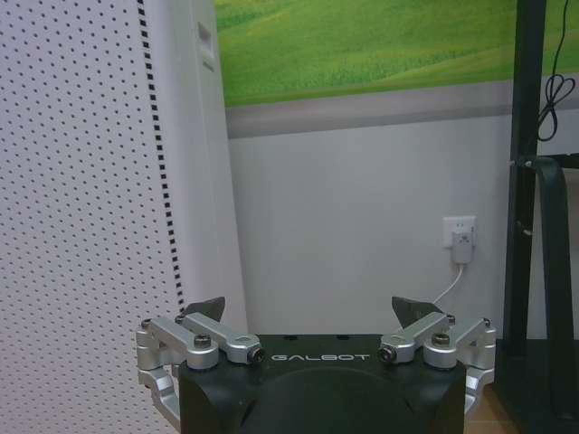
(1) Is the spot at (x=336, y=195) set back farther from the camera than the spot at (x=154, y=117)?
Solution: Yes
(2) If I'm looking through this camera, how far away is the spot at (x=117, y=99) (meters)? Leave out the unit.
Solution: 0.502
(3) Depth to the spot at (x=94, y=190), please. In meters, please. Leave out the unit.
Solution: 0.532
